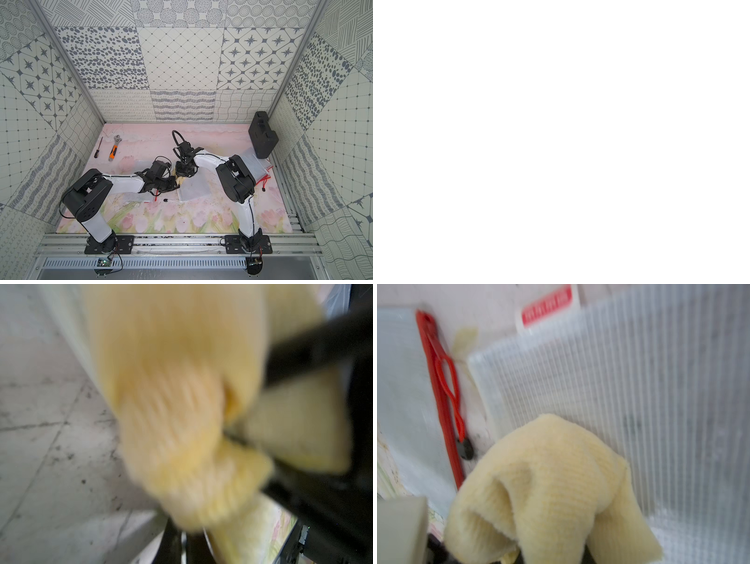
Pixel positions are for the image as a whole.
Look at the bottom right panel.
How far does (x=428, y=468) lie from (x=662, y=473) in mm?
234

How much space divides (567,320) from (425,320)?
9.9cm

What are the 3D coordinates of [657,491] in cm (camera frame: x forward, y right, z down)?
(8.0, 4.5, 3.0)

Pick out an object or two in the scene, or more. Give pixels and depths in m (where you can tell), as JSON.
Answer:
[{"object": "translucent mesh document bag", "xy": [643, 393]}, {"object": "red zipper", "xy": [443, 400], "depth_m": 0.118}, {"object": "bunched pale yellow cloth", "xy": [547, 478]}]

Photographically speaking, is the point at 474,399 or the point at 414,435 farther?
the point at 414,435

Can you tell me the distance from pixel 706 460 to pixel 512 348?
100mm

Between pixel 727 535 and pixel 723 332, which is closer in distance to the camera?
pixel 723 332

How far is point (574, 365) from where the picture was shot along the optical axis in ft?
0.242

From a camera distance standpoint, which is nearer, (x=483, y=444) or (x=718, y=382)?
(x=718, y=382)

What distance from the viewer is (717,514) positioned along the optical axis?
74 mm

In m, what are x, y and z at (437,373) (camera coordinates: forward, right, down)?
(0.107, -0.092, -0.034)

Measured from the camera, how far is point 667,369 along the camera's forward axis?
6.2cm

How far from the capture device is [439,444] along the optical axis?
0.483 ft

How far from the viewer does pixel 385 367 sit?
0.458 feet

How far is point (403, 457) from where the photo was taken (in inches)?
7.92

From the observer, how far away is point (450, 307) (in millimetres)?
88

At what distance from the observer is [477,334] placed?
0.088 m

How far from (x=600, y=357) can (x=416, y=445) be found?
0.728 feet
